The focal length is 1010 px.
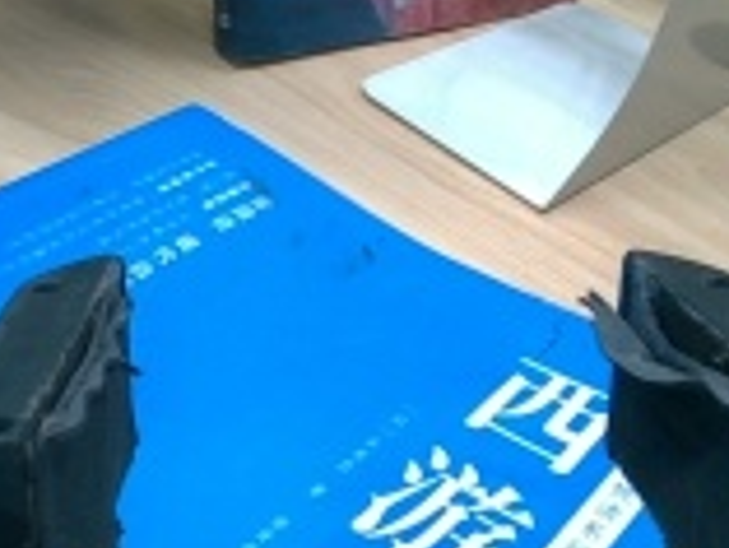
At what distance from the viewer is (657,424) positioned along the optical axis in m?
0.092

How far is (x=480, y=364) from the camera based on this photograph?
0.683 ft

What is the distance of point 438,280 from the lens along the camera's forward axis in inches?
8.99

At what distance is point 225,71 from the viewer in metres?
0.348

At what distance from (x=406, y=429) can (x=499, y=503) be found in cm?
2.3

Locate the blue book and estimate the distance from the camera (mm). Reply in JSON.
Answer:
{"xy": [239, 397], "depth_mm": 196}

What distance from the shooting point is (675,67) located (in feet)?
1.069

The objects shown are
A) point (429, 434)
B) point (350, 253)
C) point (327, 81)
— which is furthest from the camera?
point (327, 81)

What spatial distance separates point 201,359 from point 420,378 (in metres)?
0.044

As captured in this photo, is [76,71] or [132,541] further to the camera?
[76,71]

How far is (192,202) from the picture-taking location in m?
0.240

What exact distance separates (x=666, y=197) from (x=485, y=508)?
0.186 metres

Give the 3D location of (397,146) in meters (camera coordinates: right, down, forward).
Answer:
(0.010, -0.042, 0.331)

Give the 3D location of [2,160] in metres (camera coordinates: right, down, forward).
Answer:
(-0.107, -0.034, 0.291)

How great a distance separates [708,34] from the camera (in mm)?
331

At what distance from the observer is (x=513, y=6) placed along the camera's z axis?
1.367 feet

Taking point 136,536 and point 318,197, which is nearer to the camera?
point 136,536

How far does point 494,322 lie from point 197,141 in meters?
0.093
